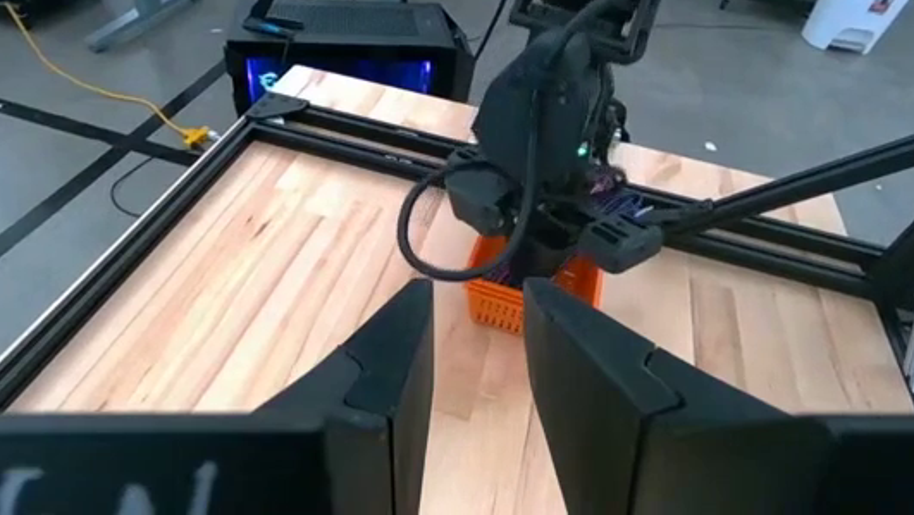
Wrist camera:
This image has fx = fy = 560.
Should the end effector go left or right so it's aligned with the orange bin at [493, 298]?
right
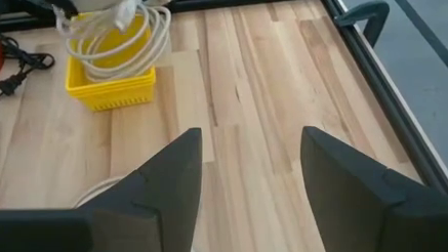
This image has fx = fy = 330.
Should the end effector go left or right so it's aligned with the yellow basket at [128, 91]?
left
